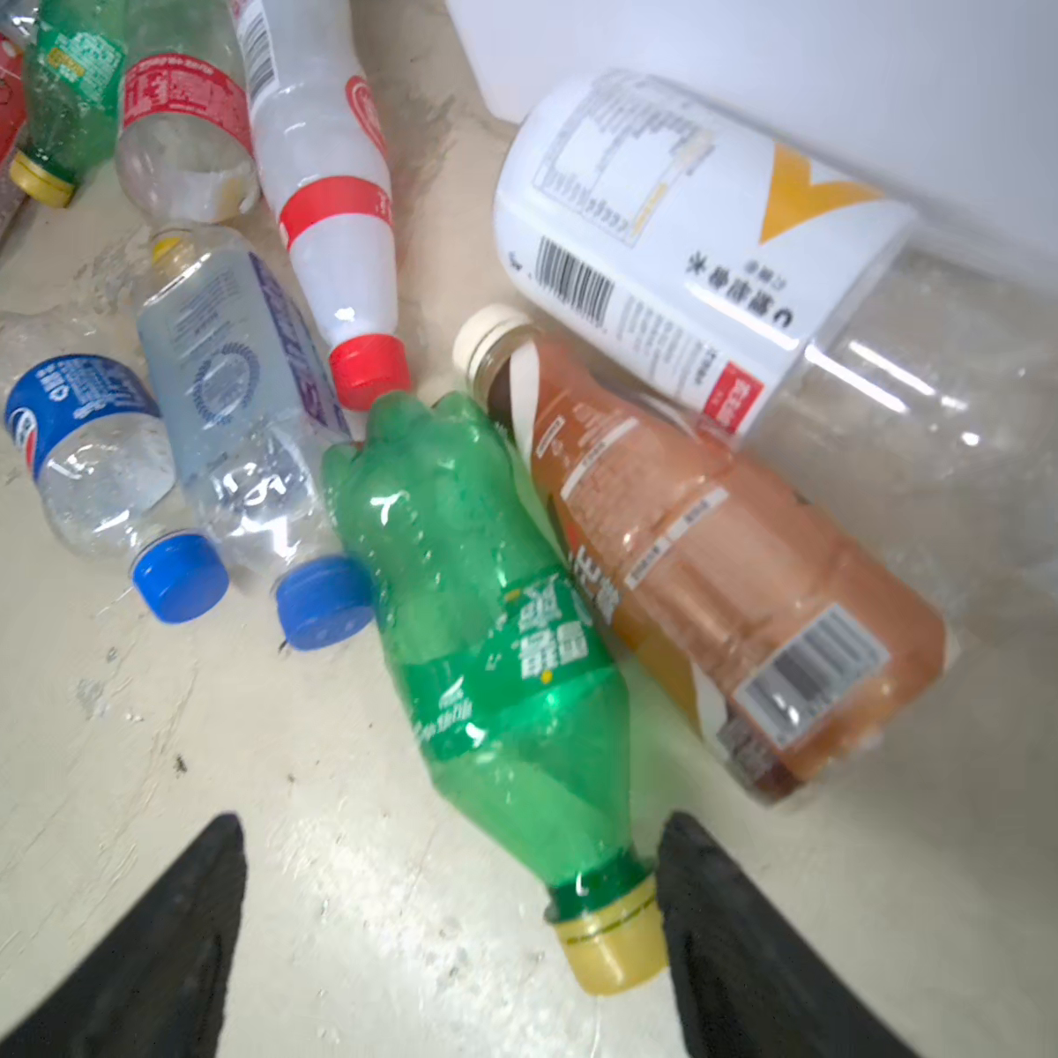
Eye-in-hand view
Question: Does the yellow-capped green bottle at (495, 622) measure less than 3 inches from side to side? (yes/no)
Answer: Yes.

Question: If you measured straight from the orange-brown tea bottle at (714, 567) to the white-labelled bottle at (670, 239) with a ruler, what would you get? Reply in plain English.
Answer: Roughly 3.1 inches in a straight line.

